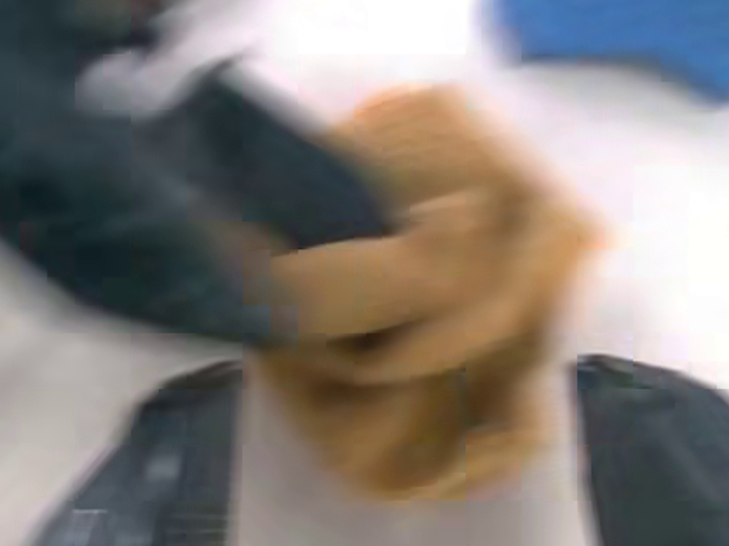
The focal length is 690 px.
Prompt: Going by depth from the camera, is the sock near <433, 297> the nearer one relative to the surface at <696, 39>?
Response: yes

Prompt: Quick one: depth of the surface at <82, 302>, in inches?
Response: 3.5in.

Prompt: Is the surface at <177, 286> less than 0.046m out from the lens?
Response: no

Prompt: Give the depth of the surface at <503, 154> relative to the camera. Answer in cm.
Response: Approximately 15.6cm.

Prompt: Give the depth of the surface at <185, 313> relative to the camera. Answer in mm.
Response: Depth: 89mm.

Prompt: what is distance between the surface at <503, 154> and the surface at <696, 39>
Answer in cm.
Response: Roughly 10.6cm in a straight line.

